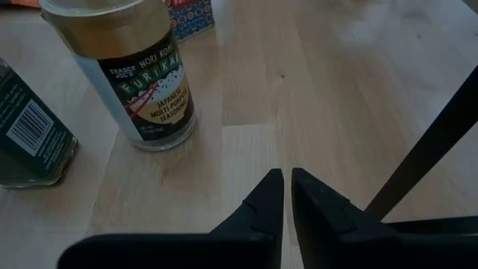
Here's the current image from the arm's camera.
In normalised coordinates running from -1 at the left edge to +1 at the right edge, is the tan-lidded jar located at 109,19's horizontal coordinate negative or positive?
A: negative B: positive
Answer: A
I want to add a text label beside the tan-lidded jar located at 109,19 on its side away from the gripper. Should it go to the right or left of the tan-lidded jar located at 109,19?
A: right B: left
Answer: B
